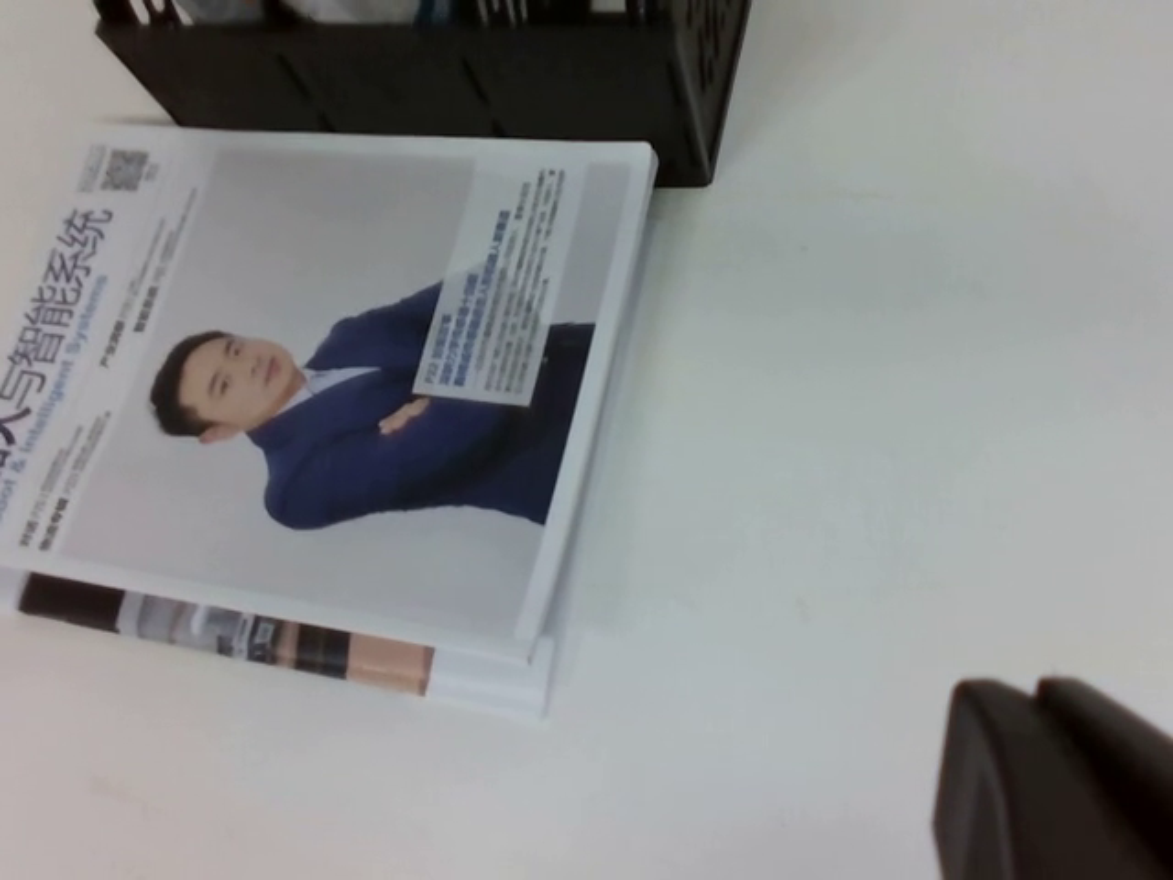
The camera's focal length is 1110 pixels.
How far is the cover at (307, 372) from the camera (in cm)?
48.4
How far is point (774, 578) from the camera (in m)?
0.396
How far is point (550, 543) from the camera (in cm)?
40.0
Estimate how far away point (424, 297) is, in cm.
45.6
